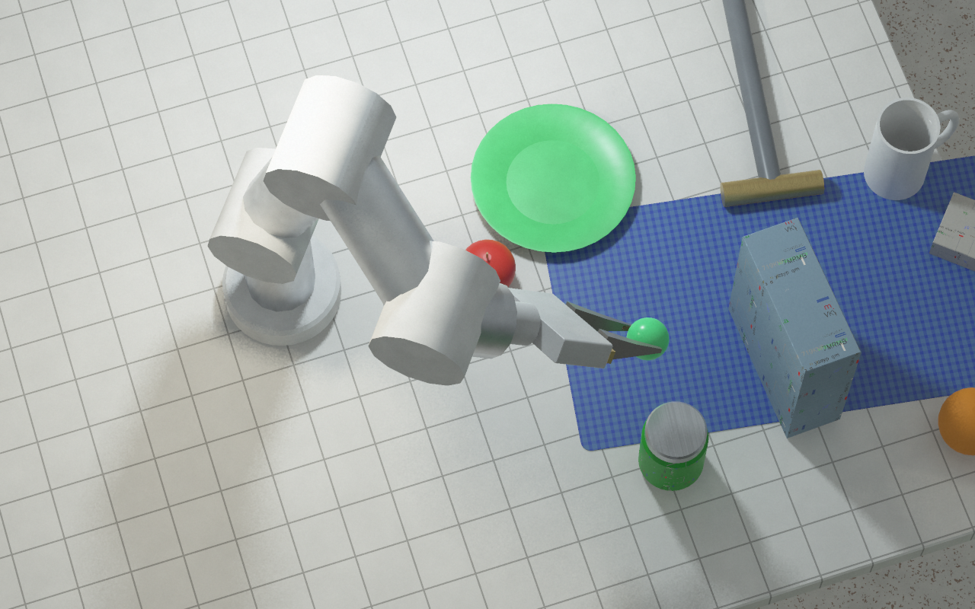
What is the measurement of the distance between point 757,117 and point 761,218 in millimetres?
113

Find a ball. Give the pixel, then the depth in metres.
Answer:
[650,335], 2.772 metres

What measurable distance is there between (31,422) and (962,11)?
1.537 meters

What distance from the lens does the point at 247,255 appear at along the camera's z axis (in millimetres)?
2808

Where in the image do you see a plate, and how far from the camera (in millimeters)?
(553, 177), 3063 millimeters

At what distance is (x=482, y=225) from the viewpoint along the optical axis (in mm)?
3046

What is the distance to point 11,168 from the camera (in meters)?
3.074

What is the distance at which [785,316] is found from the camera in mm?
2798

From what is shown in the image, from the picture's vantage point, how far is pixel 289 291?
2.924m

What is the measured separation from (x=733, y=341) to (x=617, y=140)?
0.263 metres

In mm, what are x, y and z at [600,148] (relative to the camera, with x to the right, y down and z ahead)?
(124, -172, 3071)

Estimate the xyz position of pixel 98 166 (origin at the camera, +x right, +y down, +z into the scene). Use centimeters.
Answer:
(-42.8, -15.2, 307.5)

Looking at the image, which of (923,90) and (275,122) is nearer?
(275,122)

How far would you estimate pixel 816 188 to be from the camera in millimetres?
3039

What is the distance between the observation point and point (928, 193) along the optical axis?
3.059m

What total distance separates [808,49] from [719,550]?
60.3 centimetres

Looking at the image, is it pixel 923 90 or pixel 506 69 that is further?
pixel 923 90

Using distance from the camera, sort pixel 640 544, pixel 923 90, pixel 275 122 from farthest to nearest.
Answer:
pixel 923 90
pixel 275 122
pixel 640 544

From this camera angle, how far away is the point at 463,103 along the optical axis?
10.190 feet
